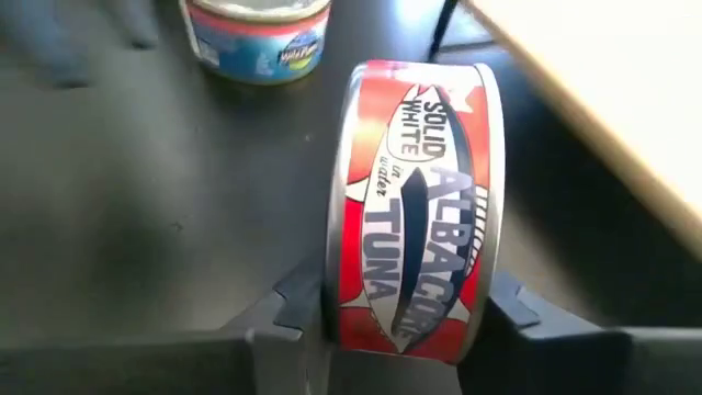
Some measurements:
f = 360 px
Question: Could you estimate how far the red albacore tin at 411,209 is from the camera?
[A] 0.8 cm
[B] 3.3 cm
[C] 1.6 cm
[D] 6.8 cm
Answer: D

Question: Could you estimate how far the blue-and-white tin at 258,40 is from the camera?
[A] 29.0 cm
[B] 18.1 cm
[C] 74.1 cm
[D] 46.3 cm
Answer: B

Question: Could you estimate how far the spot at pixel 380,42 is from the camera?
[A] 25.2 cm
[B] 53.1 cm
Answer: A

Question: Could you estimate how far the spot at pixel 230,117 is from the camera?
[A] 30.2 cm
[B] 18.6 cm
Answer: B

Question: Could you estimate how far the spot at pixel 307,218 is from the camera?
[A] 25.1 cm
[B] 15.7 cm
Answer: B

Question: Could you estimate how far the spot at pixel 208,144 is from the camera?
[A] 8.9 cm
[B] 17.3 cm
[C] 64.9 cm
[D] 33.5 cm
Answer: B

